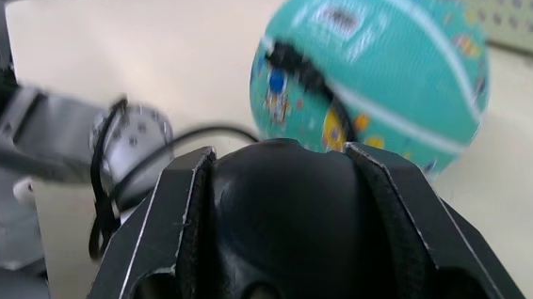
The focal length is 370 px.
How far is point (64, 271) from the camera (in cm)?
25.5
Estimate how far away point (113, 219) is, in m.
0.231
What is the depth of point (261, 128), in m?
0.284
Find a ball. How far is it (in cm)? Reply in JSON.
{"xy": [395, 45], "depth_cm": 22.3}
